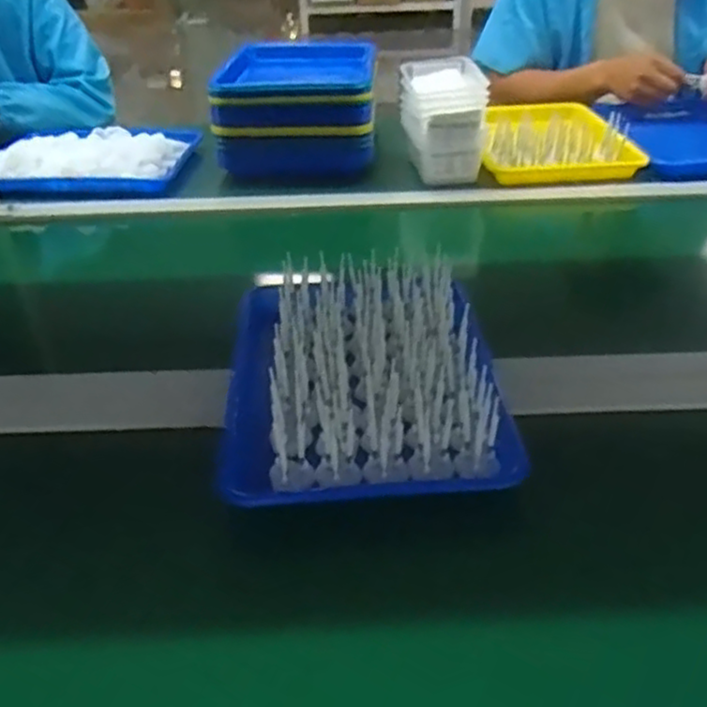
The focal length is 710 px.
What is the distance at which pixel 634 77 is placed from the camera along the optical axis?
4.149 feet

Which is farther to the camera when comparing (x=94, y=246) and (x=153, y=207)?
(x=94, y=246)

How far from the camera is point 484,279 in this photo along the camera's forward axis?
1476mm

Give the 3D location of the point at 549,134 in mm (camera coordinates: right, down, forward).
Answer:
(312, -348, 1135)

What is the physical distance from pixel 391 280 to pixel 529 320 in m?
0.85

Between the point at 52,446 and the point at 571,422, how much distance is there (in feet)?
2.47

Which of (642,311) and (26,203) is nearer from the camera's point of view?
(26,203)

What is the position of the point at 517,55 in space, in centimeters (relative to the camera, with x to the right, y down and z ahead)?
(33.1, -60.3, 144.6)

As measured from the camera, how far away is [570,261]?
148.2 cm

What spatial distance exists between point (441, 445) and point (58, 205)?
2.551 ft

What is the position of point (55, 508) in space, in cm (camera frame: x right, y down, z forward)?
(-45.8, 23.9, 109.7)

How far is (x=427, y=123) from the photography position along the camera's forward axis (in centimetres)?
104.7

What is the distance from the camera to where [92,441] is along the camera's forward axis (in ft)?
3.65

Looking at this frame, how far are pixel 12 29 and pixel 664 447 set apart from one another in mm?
1349

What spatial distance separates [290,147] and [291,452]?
69.8cm

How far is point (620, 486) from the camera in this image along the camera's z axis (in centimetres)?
79.5

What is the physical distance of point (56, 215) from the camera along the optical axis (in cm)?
106.2

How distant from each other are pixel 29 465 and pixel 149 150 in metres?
0.54

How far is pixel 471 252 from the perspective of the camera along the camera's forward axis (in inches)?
45.97

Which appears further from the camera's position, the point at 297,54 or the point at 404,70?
the point at 297,54

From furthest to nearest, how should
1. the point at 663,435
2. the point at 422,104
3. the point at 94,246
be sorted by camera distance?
the point at 94,246, the point at 422,104, the point at 663,435

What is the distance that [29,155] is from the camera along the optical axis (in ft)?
3.83

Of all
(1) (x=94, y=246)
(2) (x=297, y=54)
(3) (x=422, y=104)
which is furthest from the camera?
(1) (x=94, y=246)
